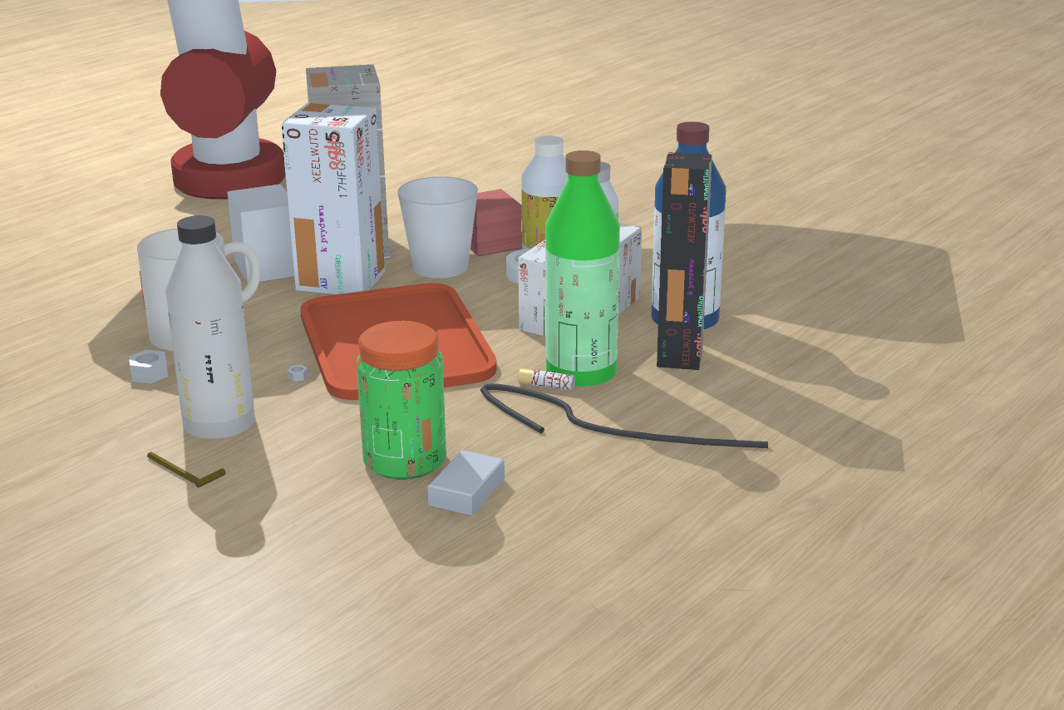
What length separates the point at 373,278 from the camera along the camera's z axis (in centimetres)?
154.1

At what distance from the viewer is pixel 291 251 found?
1.552 m

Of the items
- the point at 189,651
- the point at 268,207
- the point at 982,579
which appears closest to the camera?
the point at 189,651

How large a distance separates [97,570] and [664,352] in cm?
54.0

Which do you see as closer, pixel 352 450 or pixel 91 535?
pixel 91 535

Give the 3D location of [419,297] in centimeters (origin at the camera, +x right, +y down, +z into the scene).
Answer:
(-11.3, -5.8, 151.0)

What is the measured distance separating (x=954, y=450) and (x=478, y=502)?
1.313 ft

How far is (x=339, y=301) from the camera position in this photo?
1497mm

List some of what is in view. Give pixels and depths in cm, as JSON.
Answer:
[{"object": "nut", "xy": [298, 372], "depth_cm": 135.3}, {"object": "bottle", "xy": [582, 276], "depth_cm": 129.5}]

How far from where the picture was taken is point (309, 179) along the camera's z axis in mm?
1472

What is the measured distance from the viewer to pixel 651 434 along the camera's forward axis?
1.255 m

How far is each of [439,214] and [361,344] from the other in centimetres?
37.5

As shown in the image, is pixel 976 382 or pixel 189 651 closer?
pixel 189 651

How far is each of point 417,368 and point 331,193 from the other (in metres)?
0.370

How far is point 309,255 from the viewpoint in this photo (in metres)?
1.511

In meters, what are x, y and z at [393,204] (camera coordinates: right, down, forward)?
(-0.161, -0.175, 1.748)

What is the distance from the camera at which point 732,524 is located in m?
1.143

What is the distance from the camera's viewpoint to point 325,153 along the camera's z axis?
1455 millimetres
